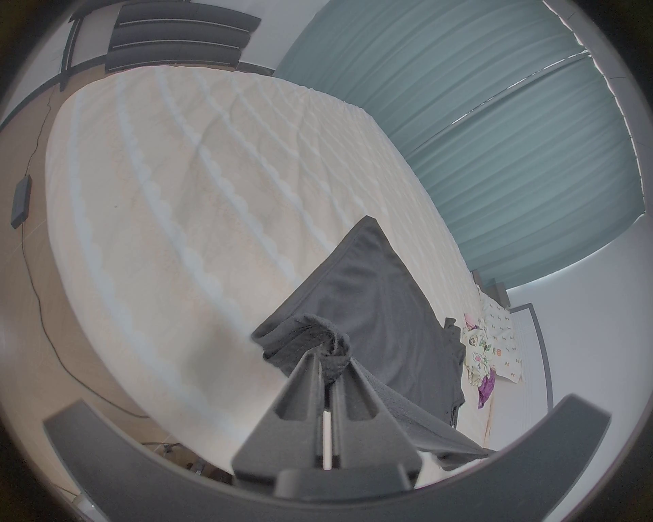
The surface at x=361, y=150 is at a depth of 51.5 centimetres.
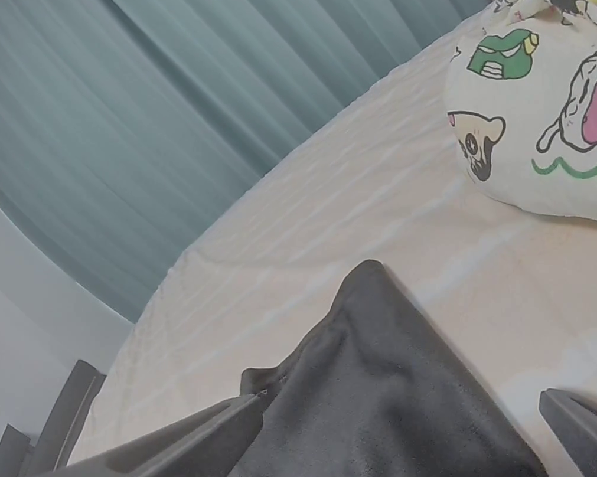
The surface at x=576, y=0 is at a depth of 8.8 centimetres.
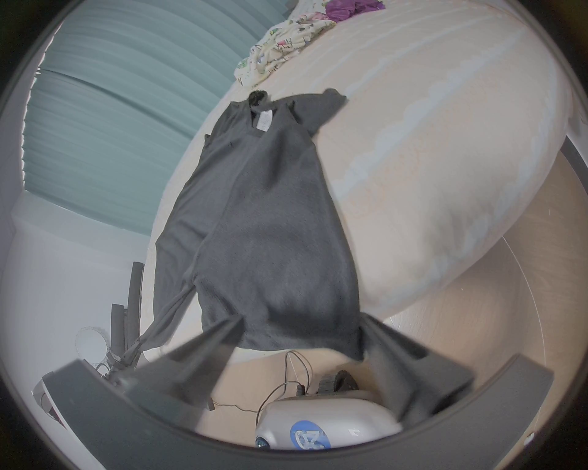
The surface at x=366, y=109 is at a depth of 9.4 centimetres.
